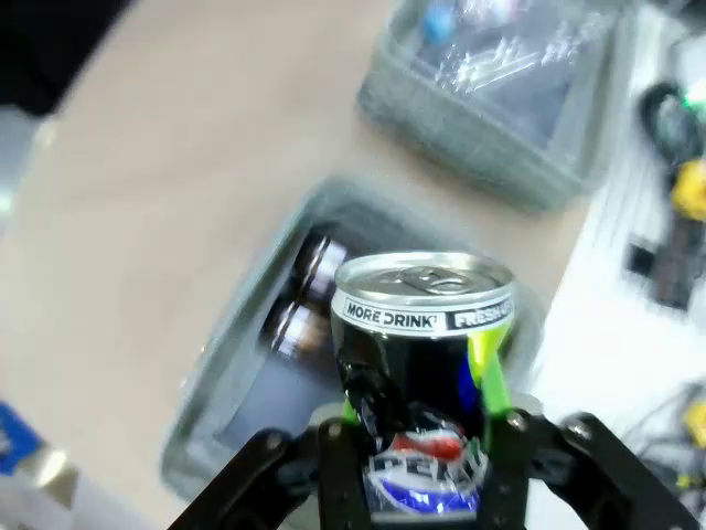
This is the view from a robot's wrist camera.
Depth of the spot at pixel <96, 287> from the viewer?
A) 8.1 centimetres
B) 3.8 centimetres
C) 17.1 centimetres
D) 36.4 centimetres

D

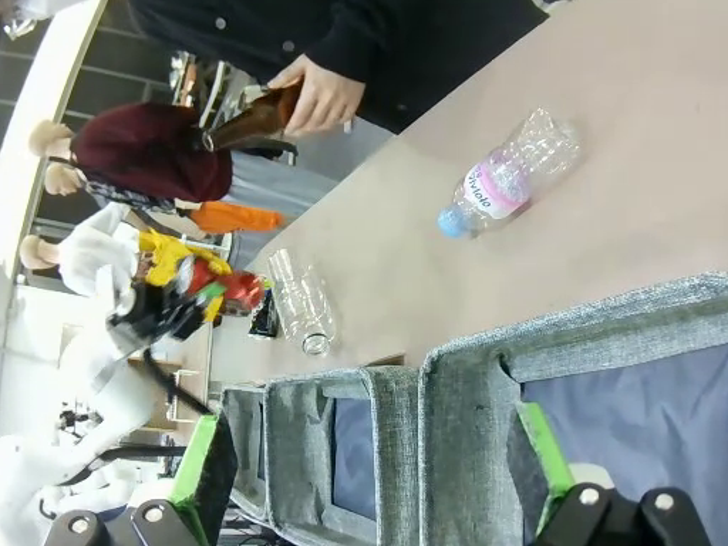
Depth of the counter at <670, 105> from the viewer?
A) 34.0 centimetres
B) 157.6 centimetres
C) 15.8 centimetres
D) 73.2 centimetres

A

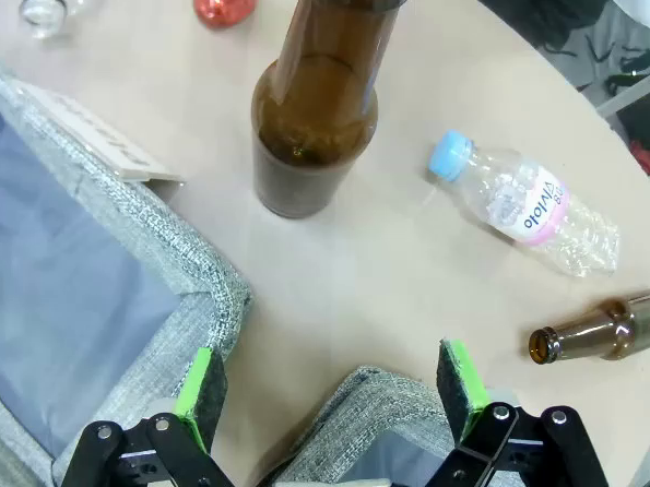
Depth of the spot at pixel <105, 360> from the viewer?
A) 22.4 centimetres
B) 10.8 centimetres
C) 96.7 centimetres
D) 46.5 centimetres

A

